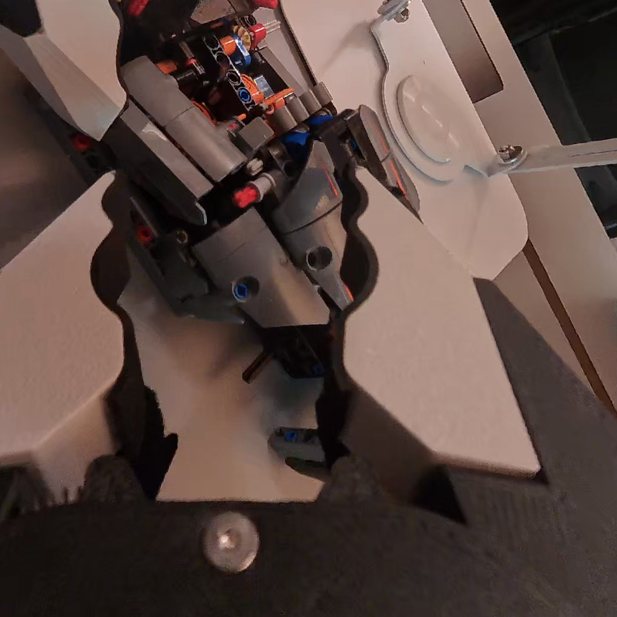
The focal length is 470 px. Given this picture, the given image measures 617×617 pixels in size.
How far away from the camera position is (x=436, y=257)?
0.102 m

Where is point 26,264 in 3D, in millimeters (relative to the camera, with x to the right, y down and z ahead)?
(-56, -9, 85)

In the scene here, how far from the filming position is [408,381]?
7.8 centimetres

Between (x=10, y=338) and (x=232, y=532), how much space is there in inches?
1.84

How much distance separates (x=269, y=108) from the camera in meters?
0.179

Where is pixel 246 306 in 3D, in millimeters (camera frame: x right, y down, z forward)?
(-21, -2, 154)

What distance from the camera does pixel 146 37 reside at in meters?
0.141

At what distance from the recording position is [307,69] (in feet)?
0.826

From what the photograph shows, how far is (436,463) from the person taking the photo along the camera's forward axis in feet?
0.229

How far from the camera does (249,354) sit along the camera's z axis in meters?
0.199

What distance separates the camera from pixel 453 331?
0.087 m

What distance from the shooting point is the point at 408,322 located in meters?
0.087

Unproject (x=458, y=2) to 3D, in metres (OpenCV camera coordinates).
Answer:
(0.135, -0.277, 0.403)

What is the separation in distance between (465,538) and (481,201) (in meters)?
0.321
